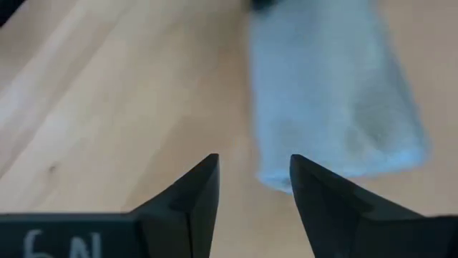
the towel at (336, 115) lateral side:
Right.
the towel at (336, 115) distance from viewpoint:
7 in.
